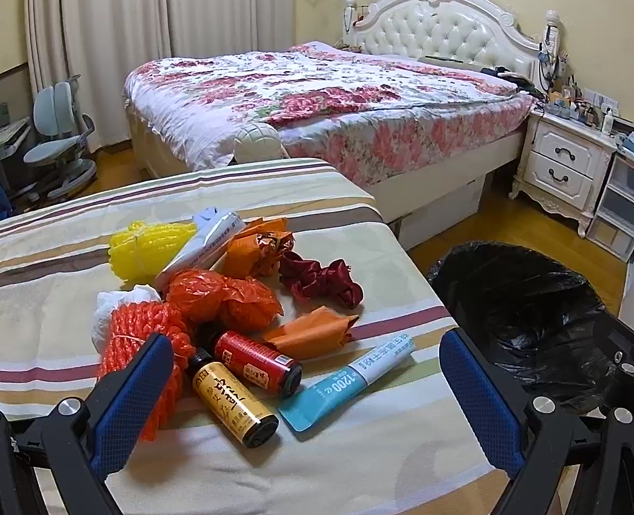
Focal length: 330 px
Does the point at (342, 215) fall at a range of less than 20 centimeters from the camera?
Answer:
No
Are the camera and the red-labelled bottle more than 33 centimeters apart?
Answer:
No
Quick check: how far is the point at (483, 492) from the point at (159, 55), in cm?
Answer:
299.8
quick q: the point at (88, 63) farther from cam than the teal-and-white tube?
Answer:
Yes
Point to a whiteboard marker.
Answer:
Not found
Looking at this photo, is the yellow-labelled brown bottle or the point at (452, 399) farther from where the picture was taken?
Answer:
point at (452, 399)
